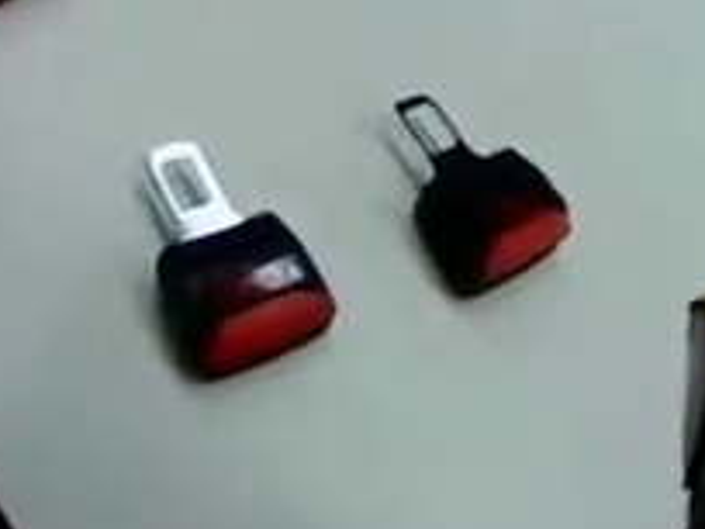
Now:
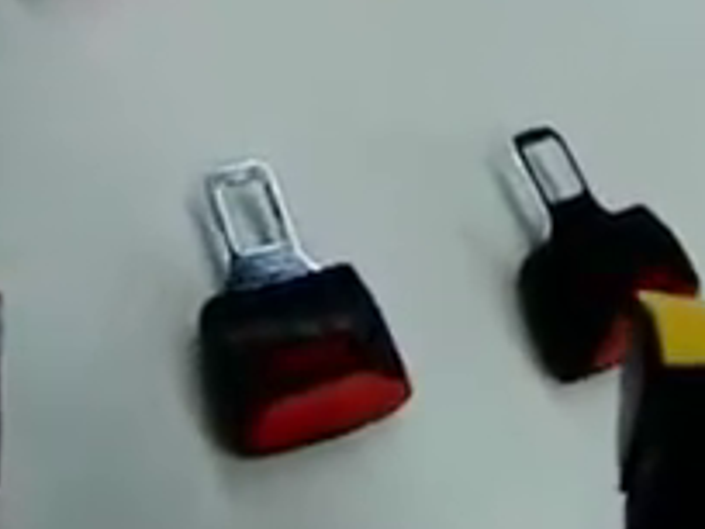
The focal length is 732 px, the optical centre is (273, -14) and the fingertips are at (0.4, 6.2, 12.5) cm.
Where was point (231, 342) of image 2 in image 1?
[184, 284]
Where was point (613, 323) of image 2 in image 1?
[497, 244]
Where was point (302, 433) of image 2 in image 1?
[253, 354]
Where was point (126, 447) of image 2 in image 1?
[106, 381]
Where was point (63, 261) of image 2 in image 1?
[32, 235]
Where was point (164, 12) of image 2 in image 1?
[89, 31]
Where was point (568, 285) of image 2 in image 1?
[455, 217]
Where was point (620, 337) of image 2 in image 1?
[504, 257]
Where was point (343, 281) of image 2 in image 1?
[269, 226]
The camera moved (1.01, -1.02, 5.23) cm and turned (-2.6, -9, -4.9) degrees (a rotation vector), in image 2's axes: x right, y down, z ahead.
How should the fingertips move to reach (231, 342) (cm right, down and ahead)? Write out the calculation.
Same point in image 1: (184, 284)
Lens distortion: too large to triangulate
Depth ≈ 17.7 cm
Right of the camera ≈ -1.1 cm
Down from the camera ≈ 9.4 cm
Offset = (right, down, depth) - fingertips = (-1.1, 9.4, 17.7) - (0.4, 6.2, 12.5) = (-1.5, 3.2, 5.2) cm
Would the fingertips close on that exact spot? no
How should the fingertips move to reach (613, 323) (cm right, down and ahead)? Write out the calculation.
Same point in image 1: (497, 244)
Lens distortion: too large to triangulate
Depth ≈ 18.1 cm
Right of the camera ≈ 9.9 cm
Down from the camera ≈ 9.9 cm
Offset = (right, down, depth) - fingertips = (9.9, 9.9, 18.1) - (0.4, 6.2, 12.5) = (9.5, 3.7, 5.6) cm
Would the fingertips close on that exact spot? no
